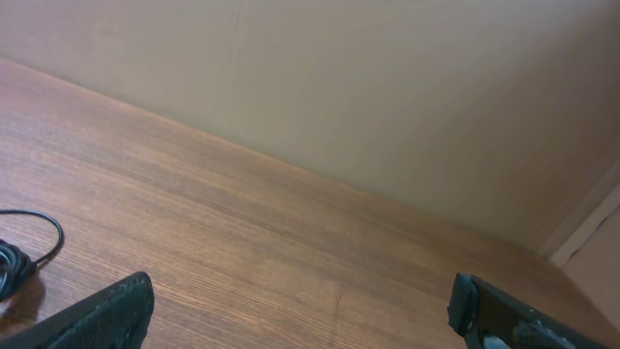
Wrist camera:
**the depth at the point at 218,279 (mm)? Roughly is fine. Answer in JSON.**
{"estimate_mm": 321}

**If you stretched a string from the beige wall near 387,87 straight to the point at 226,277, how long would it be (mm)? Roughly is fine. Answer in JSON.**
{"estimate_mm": 425}

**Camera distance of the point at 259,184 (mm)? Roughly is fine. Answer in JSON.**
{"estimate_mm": 518}

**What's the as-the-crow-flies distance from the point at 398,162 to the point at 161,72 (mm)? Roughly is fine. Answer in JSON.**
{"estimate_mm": 493}

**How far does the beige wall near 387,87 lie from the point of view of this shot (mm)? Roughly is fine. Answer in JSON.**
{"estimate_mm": 568}

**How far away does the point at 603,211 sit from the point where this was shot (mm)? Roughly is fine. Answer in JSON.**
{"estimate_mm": 599}

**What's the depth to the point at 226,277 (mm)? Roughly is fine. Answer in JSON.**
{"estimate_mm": 327}

